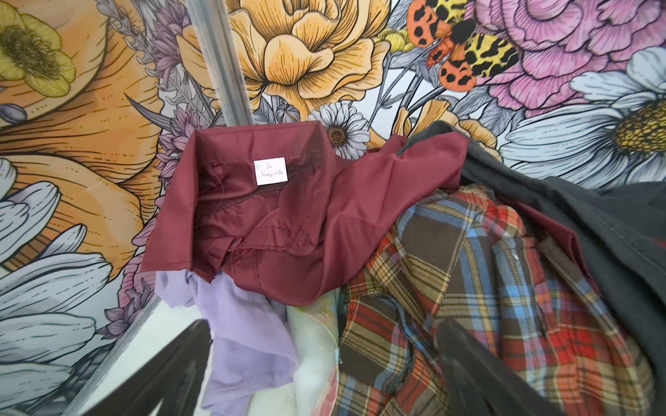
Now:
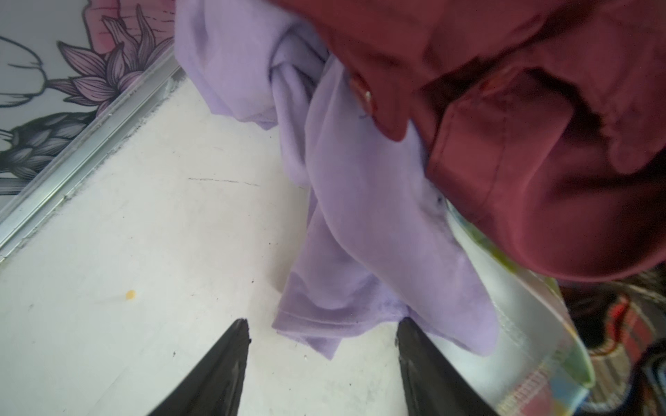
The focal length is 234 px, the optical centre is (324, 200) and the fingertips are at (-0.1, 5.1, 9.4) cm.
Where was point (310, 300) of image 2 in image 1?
[220, 381]
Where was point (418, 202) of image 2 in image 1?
[242, 300]
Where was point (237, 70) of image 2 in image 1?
[176, 285]
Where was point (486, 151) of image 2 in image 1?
[249, 272]
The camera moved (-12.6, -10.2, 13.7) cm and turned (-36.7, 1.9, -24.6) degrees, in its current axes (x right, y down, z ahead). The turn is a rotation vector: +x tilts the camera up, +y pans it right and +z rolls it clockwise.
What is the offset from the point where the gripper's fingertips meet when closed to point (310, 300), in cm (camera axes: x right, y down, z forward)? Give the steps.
In image 1: (220, 381)
Lens distortion: small, but non-square pixels can throw off triangulation
Estimated depth ≈ 11.9 cm
Right of the camera ≈ -0.7 cm
Down from the camera ≈ 4.8 cm
From the fingertips = (right, down, depth) − fingertips = (-0.7, 4.8, 11.9) − (-0.1, 5.1, 9.4) = (-0.6, -0.3, 2.5) cm
Between the fingers? no
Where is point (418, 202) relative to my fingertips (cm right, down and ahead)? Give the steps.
In image 1: (242, 300)
Lens distortion: small
Without the rotation = (242, 300) rotated by (36.7, -1.9, 24.6) degrees = (232, 103)
Parallax in x = 232 − 418 = -186 px
Pixels from centre = 232 − 324 = -92 px
Depth = (focal length × move right − pixels from centre × move ahead) / parallax = (234 × (-12.6) − (-92) × 13.7) / (-186) = (-2948.4 − (-1260.4)) / (-186) = -1688 / (-186) = 9.1 cm
Right of the camera = (x − centre x) × depth / focal length = (418 − 324) × 9.1 / 234 = 3.7 cm
Down from the camera = (y − centre y) × depth / focal length = (202 − 200) × 9.1 / 234 = 0.1 cm
From the fingertips = (right, down, depth) − fingertips = (3.7, 0.1, 9.1) − (-0.1, 5.1, 9.4) = (3.8, -5.0, -0.3) cm
Between the fingers? no
